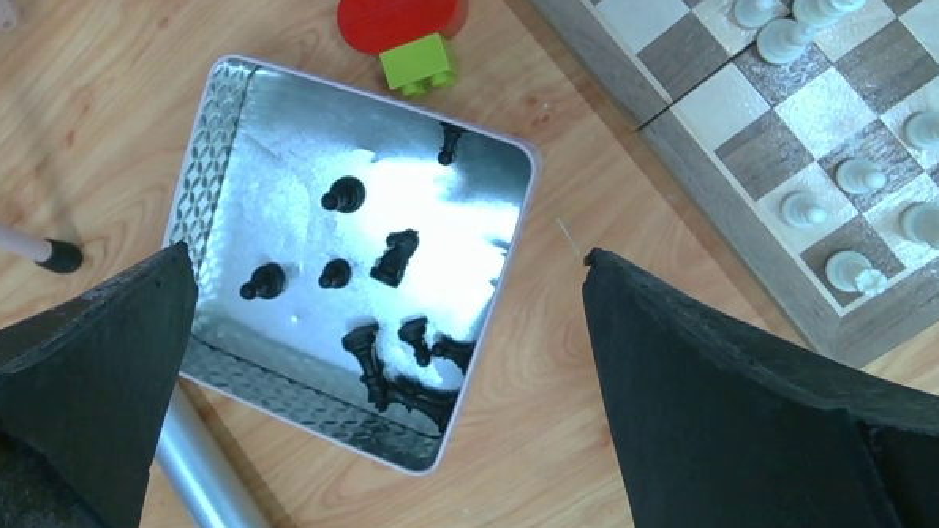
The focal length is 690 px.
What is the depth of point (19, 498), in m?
0.080
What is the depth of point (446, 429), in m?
0.324
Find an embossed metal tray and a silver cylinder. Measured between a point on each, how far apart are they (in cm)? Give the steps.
Embossed metal tray: pixel (291, 132), depth: about 38.6 cm
Silver cylinder: pixel (226, 516), depth: about 38.1 cm
Offset across the image: about 21.8 cm
Depth offset = 38.6 - 38.1 = 0.5 cm
Distance = sqrt(offset across the image^2 + depth offset^2) = sqrt(21.8^2 + 0.5^2) = 21.8 cm
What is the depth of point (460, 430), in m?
0.376
